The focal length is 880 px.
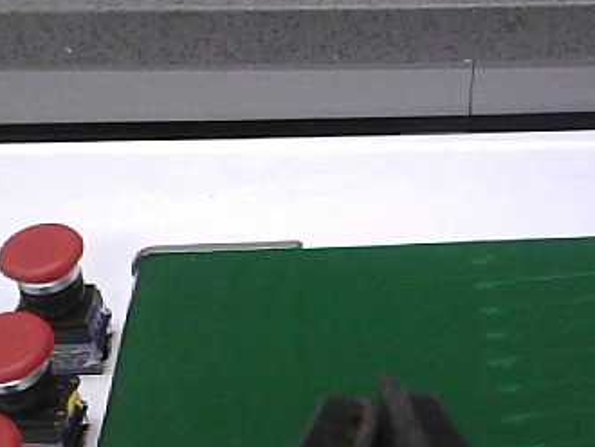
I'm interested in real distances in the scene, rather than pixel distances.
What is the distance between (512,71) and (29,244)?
31.9 centimetres

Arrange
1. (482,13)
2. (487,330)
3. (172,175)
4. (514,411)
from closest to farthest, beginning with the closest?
1. (514,411)
2. (487,330)
3. (482,13)
4. (172,175)

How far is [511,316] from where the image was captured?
0.38 m

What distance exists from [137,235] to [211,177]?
6.6 centimetres

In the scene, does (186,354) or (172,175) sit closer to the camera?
(186,354)

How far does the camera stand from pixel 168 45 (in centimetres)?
56.8

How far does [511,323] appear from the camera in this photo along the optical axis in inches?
14.76

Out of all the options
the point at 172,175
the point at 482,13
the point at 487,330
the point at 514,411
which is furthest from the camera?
the point at 172,175

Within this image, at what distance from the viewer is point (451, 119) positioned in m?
0.60

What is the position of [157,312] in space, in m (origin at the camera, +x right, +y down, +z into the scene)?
(-0.062, 0.040, 0.398)

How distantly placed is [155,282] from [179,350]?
0.146 ft

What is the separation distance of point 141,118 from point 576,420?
0.38m

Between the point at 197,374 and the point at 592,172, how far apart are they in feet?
1.02

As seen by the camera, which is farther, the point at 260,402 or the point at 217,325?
the point at 217,325

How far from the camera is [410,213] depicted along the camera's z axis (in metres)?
0.54

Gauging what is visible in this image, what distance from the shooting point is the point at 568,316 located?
0.38m

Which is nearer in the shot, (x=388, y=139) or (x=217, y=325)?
(x=217, y=325)

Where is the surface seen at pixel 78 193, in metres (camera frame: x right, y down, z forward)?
(-0.137, -0.018, 0.573)

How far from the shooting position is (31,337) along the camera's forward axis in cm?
38.3

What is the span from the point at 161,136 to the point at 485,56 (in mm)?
226

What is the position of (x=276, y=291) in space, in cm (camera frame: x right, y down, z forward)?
(-0.9, 3.1, 40.2)

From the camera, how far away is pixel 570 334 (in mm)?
368

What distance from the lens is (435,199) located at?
547 mm
